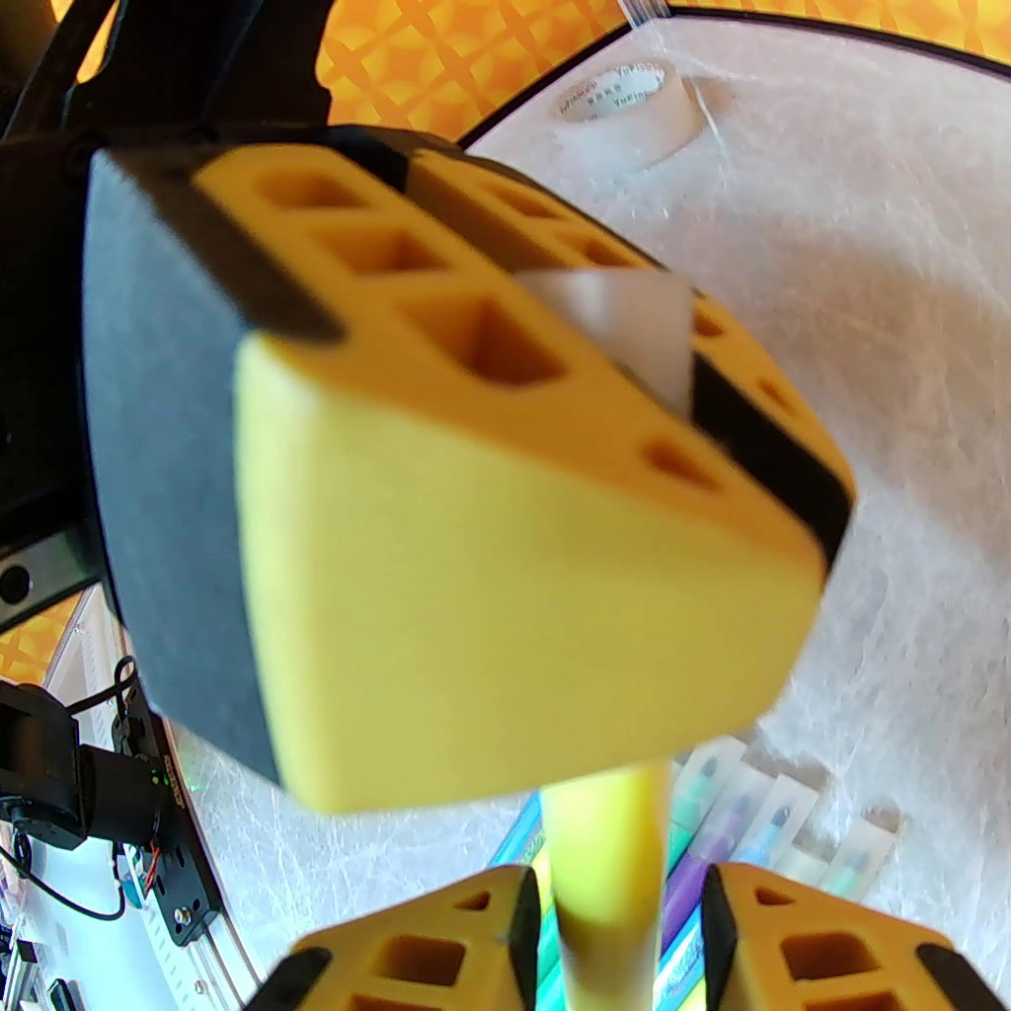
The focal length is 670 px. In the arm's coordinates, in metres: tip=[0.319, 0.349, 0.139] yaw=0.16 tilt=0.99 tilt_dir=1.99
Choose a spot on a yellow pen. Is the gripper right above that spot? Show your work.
Yellow pen: at (607, 838)
Spot straight below the gripper: (617, 872)
Error right in the image ≈ 0.007 m
Error up in the image ≈ 0.005 m
Image right, in the arm's axes = (cos(yaw), sin(yaw)) = (cos(0.16), sin(0.16)) = (0.987, 0.159)
Image up, in the arm's axes = (-sin(yaw), cos(yaw)) = (-0.159, 0.987)
Move = error right × image right + error up × image up = 0.007 × (0.987, 0.159) + 0.005 × (-0.159, 0.987) = (0.006, 0.006) m
Goal = tip + move = (0.319, 0.349) + (0.006, 0.006) = (0.325, 0.355) m
Distance to move = √(0.006² + 0.006²) = 0.008 m
Lined up (within 0.02 m)? 0.008 < 0.02, so yes
